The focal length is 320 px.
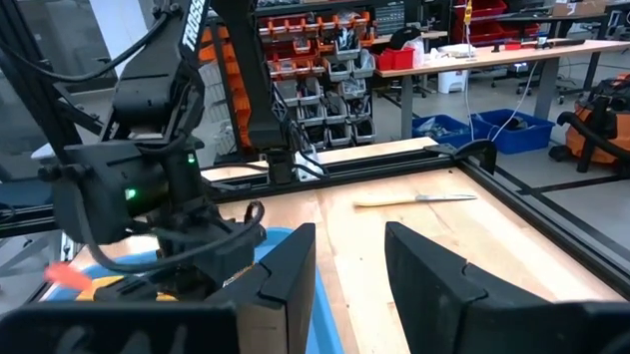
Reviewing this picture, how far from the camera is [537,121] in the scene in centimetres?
254.5

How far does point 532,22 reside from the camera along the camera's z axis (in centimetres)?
331.0

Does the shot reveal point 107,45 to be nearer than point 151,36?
No

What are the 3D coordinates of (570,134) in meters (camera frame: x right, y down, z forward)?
(1.783, -0.300, 2.224)

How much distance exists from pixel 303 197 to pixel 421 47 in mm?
1912

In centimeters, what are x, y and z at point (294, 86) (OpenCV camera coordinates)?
(-13.9, -60.2, 214.9)

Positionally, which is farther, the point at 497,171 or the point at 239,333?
the point at 497,171

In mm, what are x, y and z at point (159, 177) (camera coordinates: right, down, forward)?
(-138, 0, 286)

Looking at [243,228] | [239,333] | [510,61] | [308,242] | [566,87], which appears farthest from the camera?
[566,87]

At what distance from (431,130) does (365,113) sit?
70.1 centimetres

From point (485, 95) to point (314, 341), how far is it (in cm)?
394.4

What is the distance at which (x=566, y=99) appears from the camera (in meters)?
3.299

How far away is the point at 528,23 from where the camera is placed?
3.482 m

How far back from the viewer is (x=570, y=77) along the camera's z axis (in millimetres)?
3593

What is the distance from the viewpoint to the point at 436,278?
2.69 inches

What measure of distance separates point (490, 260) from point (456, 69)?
2012mm

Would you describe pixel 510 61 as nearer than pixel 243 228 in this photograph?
No

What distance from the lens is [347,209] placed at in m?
0.565

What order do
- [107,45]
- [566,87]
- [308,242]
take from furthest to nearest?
[107,45] > [566,87] > [308,242]

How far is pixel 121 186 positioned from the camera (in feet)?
0.807

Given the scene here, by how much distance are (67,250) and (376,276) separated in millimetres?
504

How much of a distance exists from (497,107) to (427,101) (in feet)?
2.456

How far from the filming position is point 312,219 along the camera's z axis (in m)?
0.550
